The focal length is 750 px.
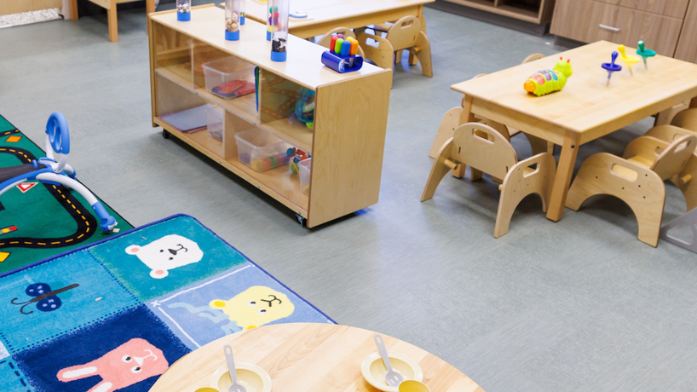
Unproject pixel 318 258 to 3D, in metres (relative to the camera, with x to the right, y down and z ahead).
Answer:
(-0.14, 0.26, 3.17)

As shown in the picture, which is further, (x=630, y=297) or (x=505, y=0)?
(x=505, y=0)

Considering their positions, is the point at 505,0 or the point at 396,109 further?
the point at 505,0

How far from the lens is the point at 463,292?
10.00ft

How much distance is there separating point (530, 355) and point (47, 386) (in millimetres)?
1626

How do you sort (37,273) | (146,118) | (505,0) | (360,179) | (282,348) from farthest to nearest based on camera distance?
(505,0)
(146,118)
(360,179)
(37,273)
(282,348)

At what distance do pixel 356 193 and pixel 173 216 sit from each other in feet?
2.72

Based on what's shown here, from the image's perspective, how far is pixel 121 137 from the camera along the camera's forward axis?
4.04 m

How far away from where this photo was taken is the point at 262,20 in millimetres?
4224

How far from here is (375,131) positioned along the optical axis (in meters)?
3.29

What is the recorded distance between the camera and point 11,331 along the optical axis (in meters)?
2.52

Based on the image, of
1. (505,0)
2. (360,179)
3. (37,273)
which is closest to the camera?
(37,273)

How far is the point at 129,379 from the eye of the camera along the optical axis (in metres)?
2.38

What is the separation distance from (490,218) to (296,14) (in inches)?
66.7

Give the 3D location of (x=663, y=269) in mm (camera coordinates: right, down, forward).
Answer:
(1233, 296, 3372)

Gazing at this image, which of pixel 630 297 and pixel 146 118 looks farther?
pixel 146 118

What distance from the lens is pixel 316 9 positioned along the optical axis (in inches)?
181

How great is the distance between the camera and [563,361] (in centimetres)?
274

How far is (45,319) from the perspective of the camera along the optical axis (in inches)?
102

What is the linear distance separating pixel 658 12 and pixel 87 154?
3798 mm

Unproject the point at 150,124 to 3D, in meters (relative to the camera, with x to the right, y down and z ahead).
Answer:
(-1.16, -0.41, 4.23)

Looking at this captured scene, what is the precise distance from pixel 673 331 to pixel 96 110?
3153 mm

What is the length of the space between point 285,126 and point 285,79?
0.21 metres
